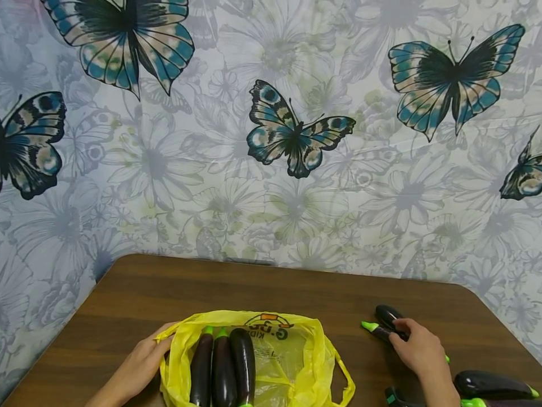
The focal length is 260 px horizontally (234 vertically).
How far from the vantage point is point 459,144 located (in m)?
0.584

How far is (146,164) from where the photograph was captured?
0.585m

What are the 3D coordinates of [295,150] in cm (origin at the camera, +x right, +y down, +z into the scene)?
(5.3, -12.9, 57.1)

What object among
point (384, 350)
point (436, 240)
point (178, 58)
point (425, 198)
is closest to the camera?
point (178, 58)

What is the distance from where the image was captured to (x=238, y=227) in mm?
702

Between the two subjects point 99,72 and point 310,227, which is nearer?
point 99,72

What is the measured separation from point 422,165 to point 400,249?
26.9cm

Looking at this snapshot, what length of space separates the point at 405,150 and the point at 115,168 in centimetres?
64.4

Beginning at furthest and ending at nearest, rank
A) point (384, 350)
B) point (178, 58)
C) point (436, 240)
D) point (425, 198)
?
point (436, 240) → point (425, 198) → point (384, 350) → point (178, 58)

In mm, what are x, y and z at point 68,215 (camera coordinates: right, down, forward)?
(-367, 24, 465)

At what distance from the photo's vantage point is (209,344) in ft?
1.608

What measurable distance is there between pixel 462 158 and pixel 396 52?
0.998ft

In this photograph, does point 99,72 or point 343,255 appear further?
point 343,255

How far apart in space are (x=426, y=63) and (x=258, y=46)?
1.015ft

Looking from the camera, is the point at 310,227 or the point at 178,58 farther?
the point at 310,227

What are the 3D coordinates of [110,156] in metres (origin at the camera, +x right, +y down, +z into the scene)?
(-0.355, -0.116, 0.570)

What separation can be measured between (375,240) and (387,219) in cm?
7.2

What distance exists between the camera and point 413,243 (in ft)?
2.326

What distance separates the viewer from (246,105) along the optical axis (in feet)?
1.714

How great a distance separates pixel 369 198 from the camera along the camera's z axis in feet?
2.076

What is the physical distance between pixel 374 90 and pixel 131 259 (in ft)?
2.438

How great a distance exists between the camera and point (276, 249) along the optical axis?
0.732 m

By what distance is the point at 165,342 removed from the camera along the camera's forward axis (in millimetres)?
423
